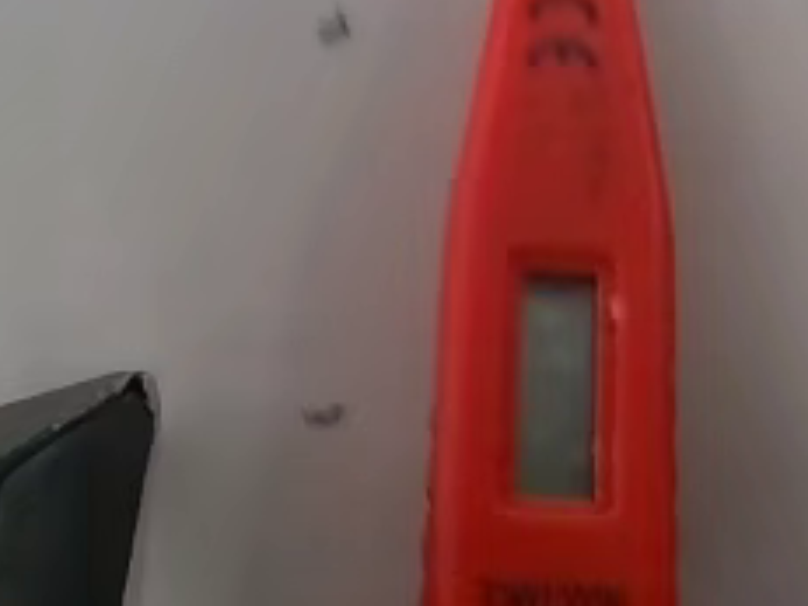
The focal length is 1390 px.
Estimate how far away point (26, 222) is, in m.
0.109
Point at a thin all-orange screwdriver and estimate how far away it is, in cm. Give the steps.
Position in the image: (543, 523)
Opposite edges: (435, 383), (673, 383)
Apparent size = 673 − 435 = 238 px
Physical size ≈ 1.6 cm
Distance from the camera = focal length × physical size / apparent size = 1390 × 1.6 / 238 = 9.3 cm
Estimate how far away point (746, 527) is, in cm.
10.2
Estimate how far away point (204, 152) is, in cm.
11.1
